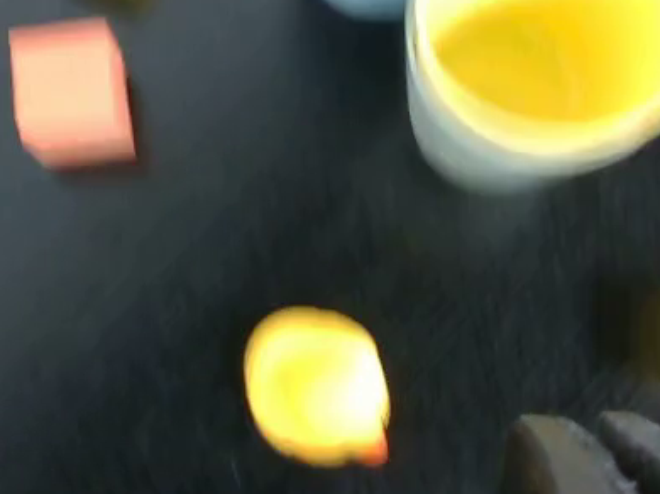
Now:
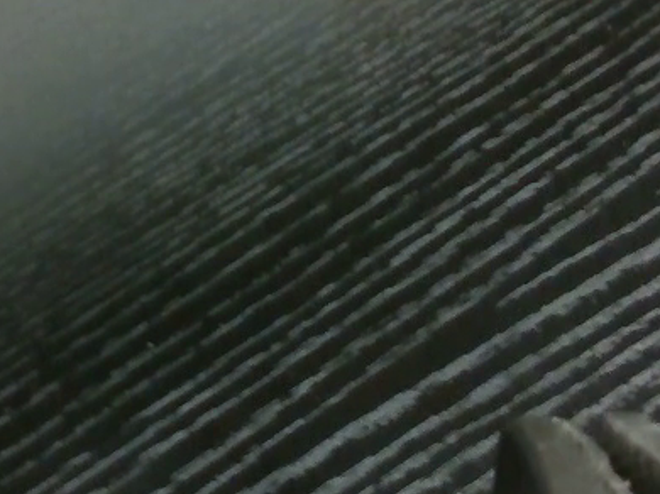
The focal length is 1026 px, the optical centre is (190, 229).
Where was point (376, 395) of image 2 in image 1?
out of view
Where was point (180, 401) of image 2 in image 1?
out of view
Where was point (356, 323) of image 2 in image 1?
out of view
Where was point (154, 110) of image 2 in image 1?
out of view
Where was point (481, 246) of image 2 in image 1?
out of view
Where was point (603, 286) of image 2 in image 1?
out of view
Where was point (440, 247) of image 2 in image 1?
out of view
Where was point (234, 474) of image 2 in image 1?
out of view
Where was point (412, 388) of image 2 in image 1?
out of view
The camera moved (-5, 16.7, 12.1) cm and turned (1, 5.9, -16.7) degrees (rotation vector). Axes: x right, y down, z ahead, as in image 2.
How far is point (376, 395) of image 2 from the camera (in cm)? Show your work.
In image 1: out of view, so can't triangulate
Depth: about 21.1 cm
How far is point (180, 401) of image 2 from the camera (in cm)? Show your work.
In image 1: out of view, so can't triangulate
Depth: about 20.8 cm
